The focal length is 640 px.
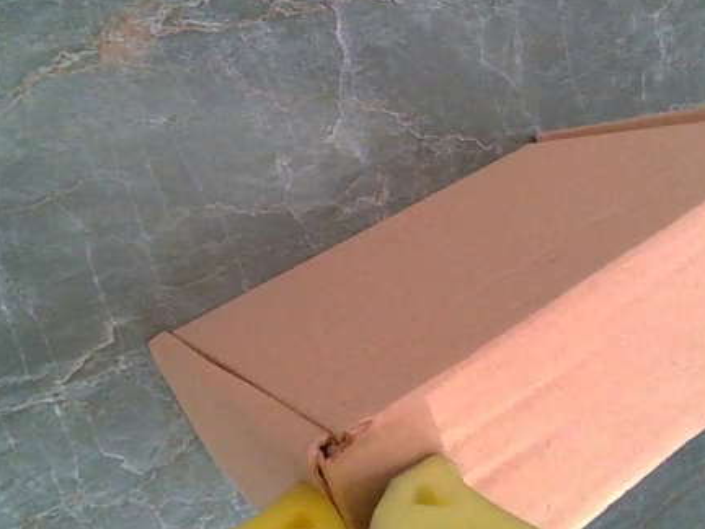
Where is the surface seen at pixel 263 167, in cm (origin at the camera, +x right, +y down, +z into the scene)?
(-2.5, -2.7, 18.2)

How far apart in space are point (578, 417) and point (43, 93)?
0.138 meters

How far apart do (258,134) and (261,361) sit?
80 mm

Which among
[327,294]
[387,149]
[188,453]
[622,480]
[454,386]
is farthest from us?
[387,149]

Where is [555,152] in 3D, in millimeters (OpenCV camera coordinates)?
(63, -35, 199)

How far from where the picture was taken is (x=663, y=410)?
117mm

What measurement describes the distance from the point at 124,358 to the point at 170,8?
92 millimetres

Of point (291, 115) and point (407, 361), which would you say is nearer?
point (407, 361)

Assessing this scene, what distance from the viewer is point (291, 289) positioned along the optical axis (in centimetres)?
16.6

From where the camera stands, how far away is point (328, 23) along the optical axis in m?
0.188

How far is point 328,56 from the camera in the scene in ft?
0.619

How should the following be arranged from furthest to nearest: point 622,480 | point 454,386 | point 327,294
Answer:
1. point 327,294
2. point 622,480
3. point 454,386

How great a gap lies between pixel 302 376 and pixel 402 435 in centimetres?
2.5

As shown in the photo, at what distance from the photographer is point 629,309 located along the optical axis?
110 mm

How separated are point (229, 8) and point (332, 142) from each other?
1.83 inches

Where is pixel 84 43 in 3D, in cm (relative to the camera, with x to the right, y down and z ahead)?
(-6.6, -5.4, 15.7)

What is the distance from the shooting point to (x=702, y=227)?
11.7 centimetres

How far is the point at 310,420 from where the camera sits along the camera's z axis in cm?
9.3

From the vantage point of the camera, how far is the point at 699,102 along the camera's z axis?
27.5 cm

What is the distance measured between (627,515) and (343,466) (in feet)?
0.785

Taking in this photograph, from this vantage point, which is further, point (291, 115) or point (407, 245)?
point (291, 115)

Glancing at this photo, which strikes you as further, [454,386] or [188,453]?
[188,453]

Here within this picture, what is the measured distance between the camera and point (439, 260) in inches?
5.59
